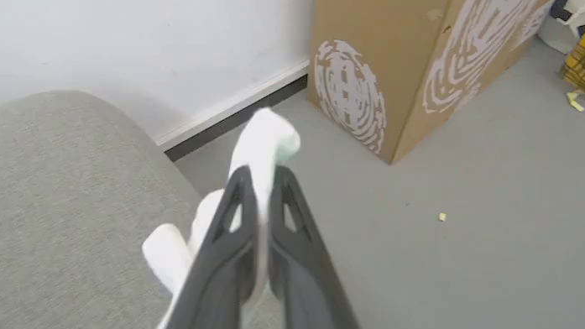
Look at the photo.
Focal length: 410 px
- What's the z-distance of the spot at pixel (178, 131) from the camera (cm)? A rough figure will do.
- Approximately 77 cm
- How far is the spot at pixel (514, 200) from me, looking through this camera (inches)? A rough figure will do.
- Approximately 30 in
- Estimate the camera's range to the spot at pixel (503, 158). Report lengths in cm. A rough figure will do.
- Approximately 82 cm
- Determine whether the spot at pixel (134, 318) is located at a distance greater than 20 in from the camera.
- Nope
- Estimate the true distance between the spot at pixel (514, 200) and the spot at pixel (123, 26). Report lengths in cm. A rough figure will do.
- Approximately 72 cm
